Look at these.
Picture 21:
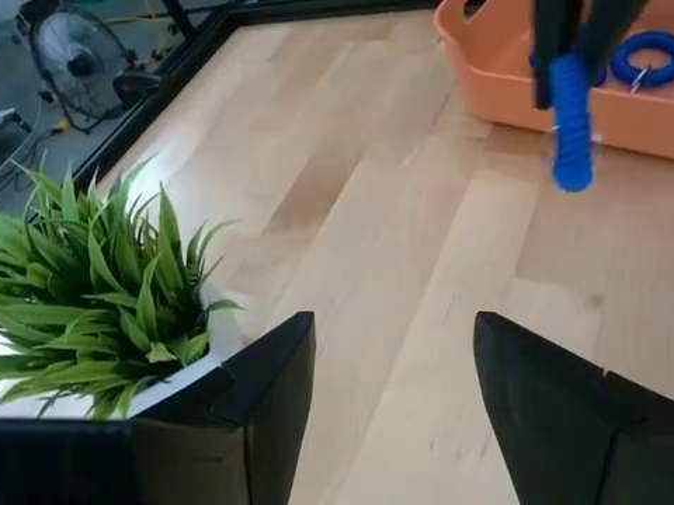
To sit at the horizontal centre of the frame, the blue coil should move left.
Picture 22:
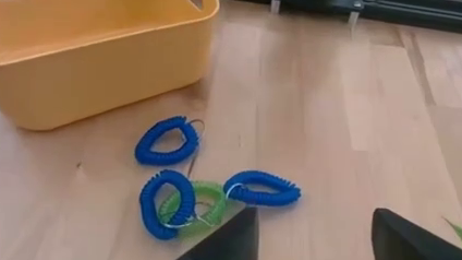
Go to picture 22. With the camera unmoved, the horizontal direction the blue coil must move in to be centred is right.
